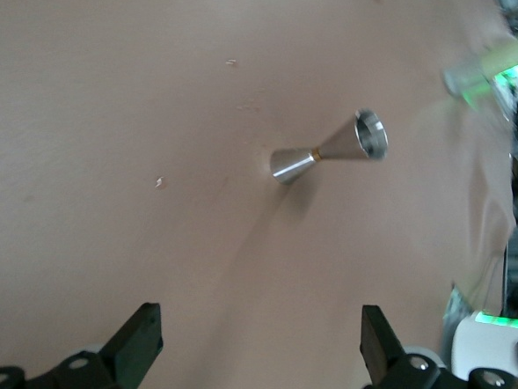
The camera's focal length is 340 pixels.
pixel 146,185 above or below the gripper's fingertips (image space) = above
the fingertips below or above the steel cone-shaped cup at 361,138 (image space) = below
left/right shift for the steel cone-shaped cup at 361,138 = right: 7.8 centimetres
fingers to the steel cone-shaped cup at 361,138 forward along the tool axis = 14.7 centimetres
